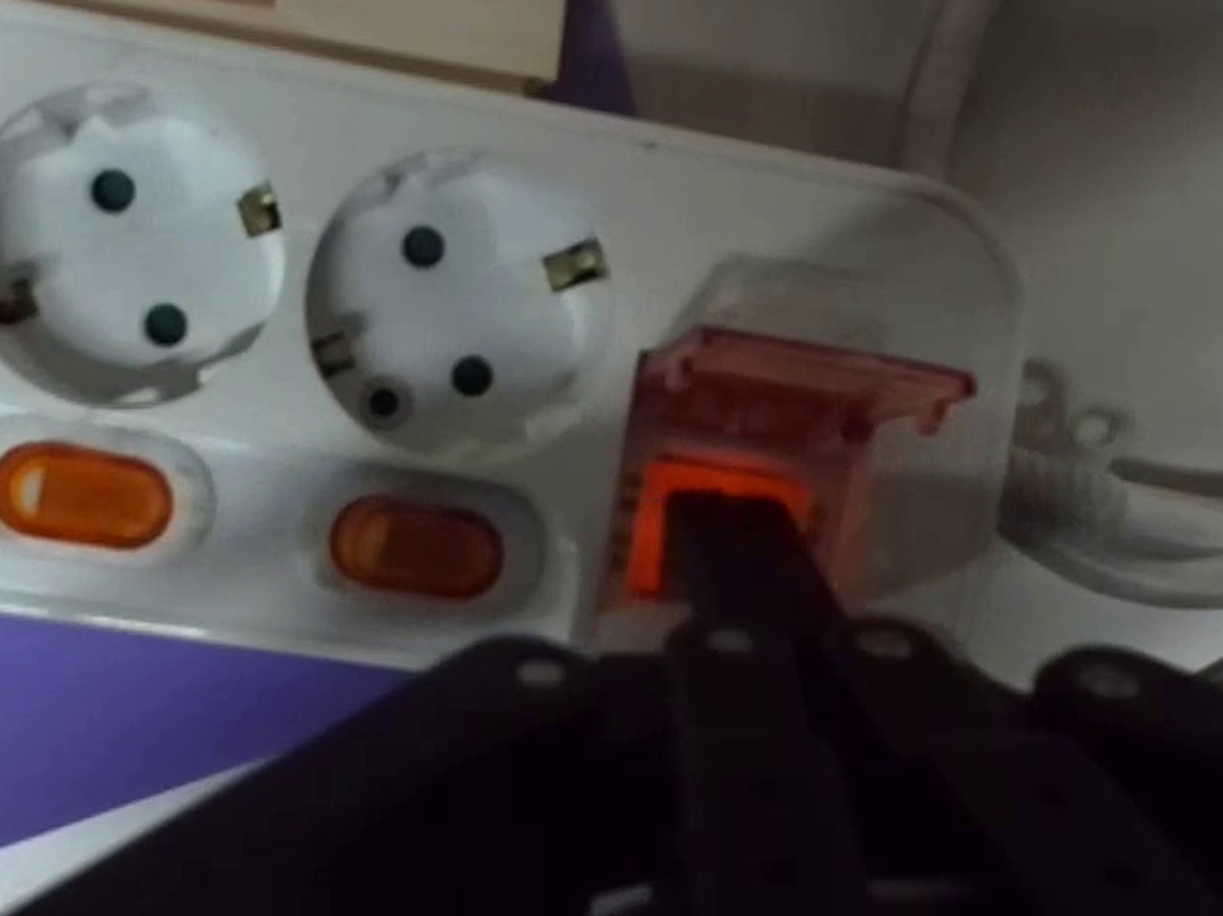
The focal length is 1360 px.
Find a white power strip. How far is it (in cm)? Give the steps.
Position in the image: (541, 192)
Edge pixels: (63, 617), (171, 34)
Apparent span = √((171 − 63)² + (617 − 34)²) = 593 px
Actual span ≈ 7.3 cm
Depth = focal length × actual span ÷ apparent span = 1360 × 7.3 ÷ 593 = 16.7 cm
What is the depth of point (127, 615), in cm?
17.1
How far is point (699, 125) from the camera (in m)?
0.215
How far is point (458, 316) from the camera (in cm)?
18.7
